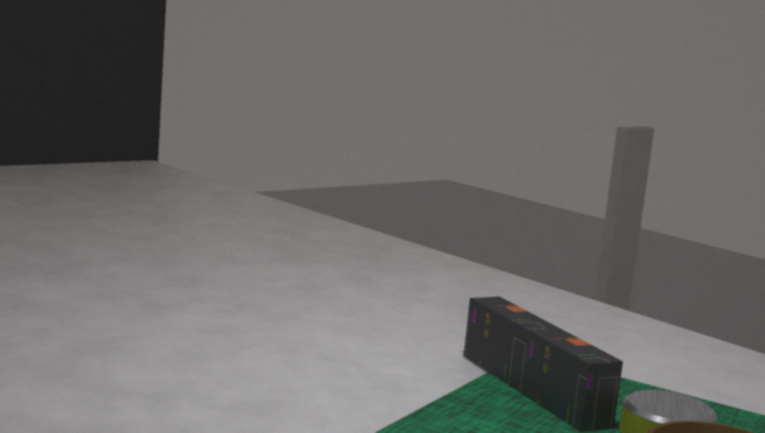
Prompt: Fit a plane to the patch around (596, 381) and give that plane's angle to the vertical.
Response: roughly 0°

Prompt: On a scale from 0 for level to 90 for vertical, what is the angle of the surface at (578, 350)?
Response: roughly 0°

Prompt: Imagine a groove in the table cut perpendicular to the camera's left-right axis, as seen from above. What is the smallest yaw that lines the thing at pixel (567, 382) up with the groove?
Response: roughly 27°

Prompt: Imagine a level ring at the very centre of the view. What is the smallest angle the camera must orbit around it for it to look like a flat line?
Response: roughly 11°

